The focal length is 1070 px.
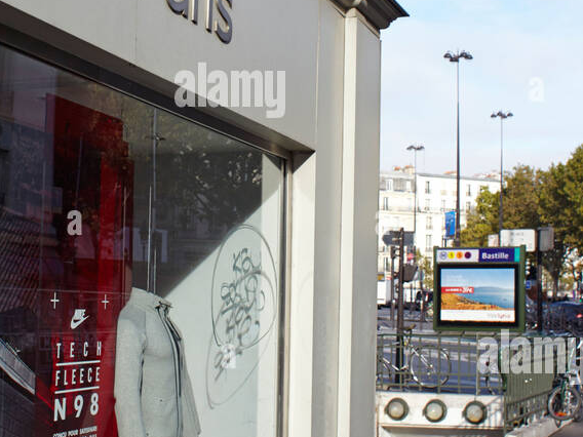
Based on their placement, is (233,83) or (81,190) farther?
(233,83)

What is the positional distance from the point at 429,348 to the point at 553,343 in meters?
1.75

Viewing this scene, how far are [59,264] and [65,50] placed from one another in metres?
0.96

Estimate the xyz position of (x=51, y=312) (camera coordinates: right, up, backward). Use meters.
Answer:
(-1.06, -0.41, -4.73)

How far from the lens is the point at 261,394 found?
7.05 m

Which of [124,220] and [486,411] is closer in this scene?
[124,220]

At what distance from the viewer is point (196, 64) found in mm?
5568

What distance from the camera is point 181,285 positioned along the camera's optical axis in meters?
6.15

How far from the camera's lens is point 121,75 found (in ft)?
16.5

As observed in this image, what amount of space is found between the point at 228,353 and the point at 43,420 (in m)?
2.10

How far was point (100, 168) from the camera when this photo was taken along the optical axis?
16.7ft

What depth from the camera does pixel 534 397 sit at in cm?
1368

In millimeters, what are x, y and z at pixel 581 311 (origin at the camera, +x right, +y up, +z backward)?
(12731, -4037, -48472)

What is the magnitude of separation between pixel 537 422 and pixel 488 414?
3.25ft

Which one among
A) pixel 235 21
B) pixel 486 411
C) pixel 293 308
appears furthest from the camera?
pixel 486 411

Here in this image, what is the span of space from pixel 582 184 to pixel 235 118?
247ft

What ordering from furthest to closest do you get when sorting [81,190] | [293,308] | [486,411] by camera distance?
1. [486,411]
2. [293,308]
3. [81,190]

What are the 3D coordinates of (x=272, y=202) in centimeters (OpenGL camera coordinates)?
(-13, 11, -728)

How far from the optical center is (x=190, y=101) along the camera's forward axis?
5689 millimetres

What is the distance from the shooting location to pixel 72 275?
16.0ft

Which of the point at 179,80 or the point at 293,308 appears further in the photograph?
the point at 293,308

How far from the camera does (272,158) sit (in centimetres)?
726

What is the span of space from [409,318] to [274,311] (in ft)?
164
